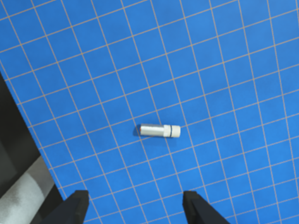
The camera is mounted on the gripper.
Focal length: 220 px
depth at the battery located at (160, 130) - 38.9 cm.
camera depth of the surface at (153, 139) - 41.5 cm.
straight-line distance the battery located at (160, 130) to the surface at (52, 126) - 19.7 cm.
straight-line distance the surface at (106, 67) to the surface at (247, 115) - 27.3 cm.
